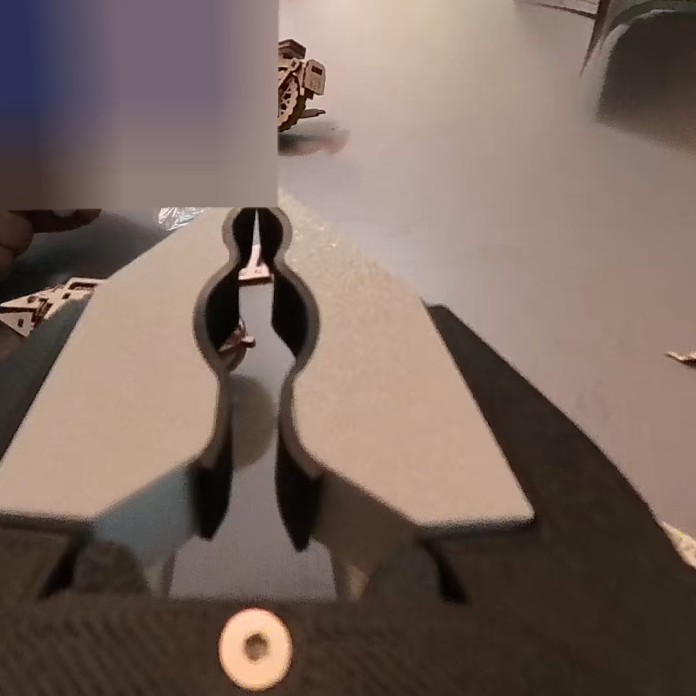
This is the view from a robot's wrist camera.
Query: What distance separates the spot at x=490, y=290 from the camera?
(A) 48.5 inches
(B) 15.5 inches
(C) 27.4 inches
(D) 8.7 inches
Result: (D) 8.7 inches
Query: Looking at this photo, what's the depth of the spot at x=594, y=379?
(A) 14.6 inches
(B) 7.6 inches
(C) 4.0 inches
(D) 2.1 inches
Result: (B) 7.6 inches
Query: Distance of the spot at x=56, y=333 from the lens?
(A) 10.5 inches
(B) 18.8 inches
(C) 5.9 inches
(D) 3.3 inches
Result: (D) 3.3 inches
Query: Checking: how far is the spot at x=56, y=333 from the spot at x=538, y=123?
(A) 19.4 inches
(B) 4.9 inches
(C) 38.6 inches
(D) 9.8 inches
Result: (D) 9.8 inches
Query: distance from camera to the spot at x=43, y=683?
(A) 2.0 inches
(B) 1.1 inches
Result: (A) 2.0 inches
